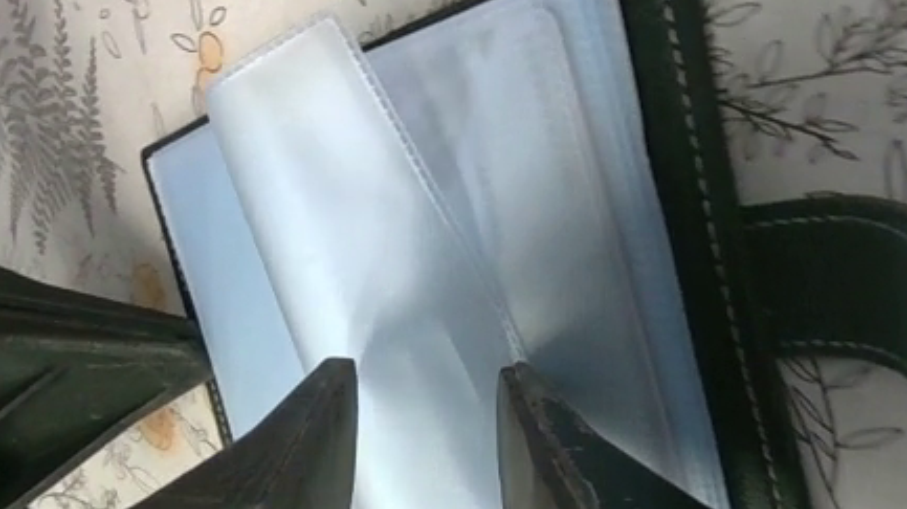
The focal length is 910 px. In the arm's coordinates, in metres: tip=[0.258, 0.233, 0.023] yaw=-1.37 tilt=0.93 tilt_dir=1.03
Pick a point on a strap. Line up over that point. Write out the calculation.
Strap: at (876, 294)
Spot straight below the gripper: (456, 366)
Gap right in the picture ≈ 0.061 m
Gap up in the picture ≈ 0.024 m
Picture right, in the arm's axes = (cos(yaw), sin(yaw)) = (cos(-1.37), sin(-1.37)) = (0.199, -0.980)
Picture up, in the arm's axes = (-sin(yaw), cos(yaw)) = (0.980, 0.199)
Move = gap right * picture right + gap up * picture up = 0.061 * (0.199, -0.980) + 0.024 * (0.980, 0.199) = (0.036, -0.055) m
New position = tip + move = (0.258, 0.233) + (0.036, -0.055) = (0.294, 0.178) m
Distance to move = sqrt(0.036^2 + (-0.055)^2) = 0.066 m
Lined up to begin with (within 0.02 m)? 0.066 >= 0.02, so no
